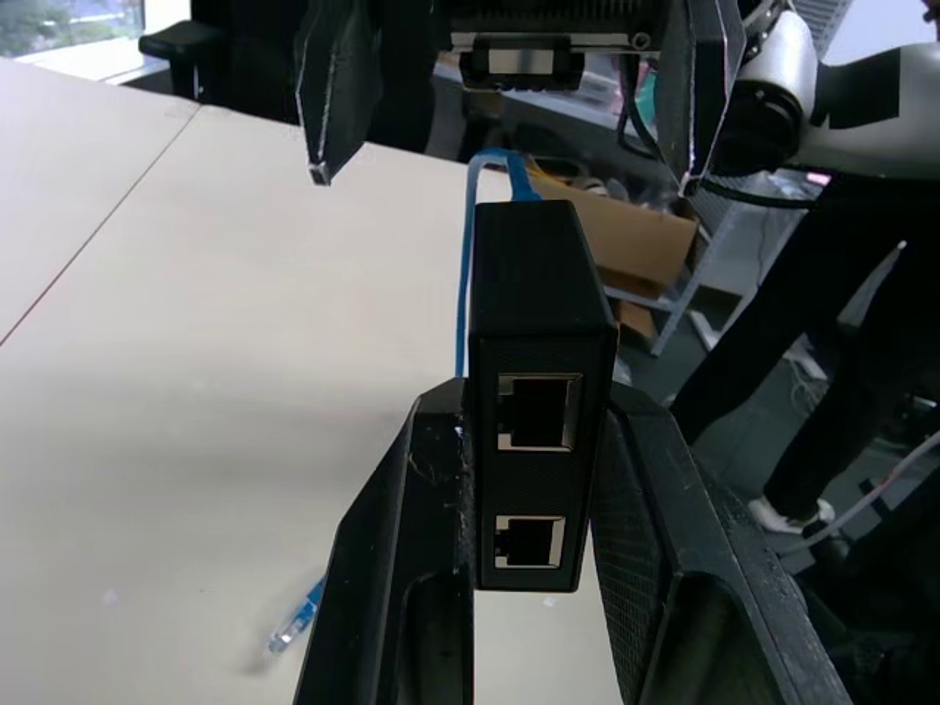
Do you know how wide the box seen at (536, 366) is, in m? -> 0.019
How long is the box seen at (536, 366), measured along its longest visible side, in m? -> 0.070
